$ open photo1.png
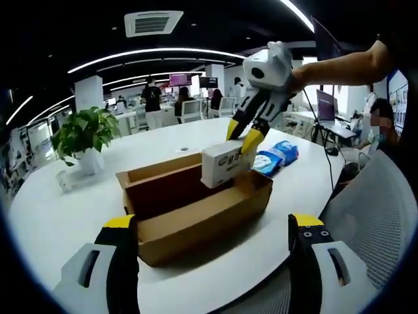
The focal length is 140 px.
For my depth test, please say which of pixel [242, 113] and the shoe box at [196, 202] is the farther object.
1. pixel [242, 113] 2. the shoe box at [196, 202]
2.
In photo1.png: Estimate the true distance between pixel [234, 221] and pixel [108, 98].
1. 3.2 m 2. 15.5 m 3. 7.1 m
3.
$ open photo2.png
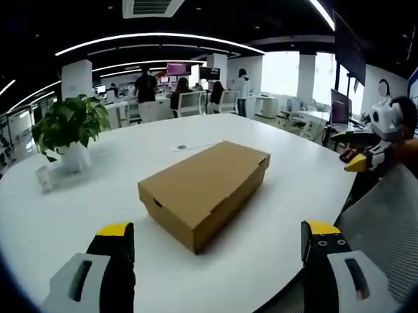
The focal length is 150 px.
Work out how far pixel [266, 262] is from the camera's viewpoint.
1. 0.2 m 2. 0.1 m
1.
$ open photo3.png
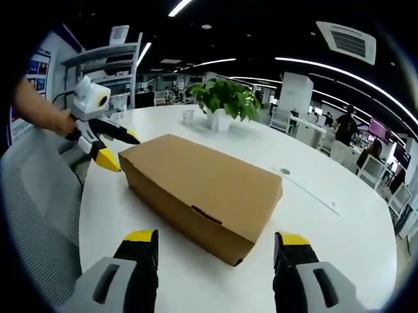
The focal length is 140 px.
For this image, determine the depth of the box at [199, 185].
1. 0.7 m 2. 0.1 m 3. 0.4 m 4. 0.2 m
4.
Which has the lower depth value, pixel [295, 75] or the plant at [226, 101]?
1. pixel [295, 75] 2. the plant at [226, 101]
2.
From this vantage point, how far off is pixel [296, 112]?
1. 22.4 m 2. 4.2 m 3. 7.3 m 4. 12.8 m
2.
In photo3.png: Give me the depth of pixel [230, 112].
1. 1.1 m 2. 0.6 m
2.
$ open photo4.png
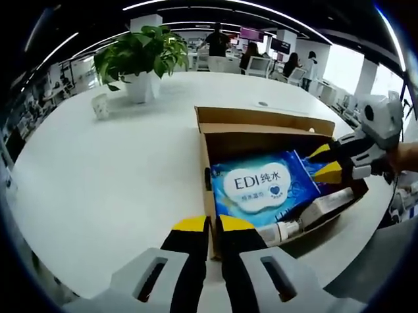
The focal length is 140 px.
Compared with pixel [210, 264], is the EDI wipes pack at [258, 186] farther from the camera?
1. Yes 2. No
1.
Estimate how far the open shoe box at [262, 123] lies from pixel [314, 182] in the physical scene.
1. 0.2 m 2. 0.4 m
1.
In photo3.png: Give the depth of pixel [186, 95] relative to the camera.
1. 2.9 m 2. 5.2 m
2.
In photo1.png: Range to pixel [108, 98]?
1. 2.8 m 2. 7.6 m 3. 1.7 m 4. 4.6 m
4.
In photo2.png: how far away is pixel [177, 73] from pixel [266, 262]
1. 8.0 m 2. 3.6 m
2.
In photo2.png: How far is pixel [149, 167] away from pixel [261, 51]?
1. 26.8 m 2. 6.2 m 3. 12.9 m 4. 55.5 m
2.
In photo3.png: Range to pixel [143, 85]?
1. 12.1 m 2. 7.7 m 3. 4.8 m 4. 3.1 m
3.
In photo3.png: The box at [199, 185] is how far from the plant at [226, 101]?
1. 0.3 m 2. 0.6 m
2.
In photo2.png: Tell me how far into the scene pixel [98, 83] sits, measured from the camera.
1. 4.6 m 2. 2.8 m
1.
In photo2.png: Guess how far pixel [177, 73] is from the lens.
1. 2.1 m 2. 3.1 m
2.
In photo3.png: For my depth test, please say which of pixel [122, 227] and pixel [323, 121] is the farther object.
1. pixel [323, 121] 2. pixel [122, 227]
1.
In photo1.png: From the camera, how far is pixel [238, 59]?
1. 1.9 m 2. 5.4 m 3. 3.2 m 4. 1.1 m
2.
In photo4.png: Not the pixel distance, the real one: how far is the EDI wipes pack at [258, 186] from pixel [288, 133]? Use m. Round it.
0.1 m.
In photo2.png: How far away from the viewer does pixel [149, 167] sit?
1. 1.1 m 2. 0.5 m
2.
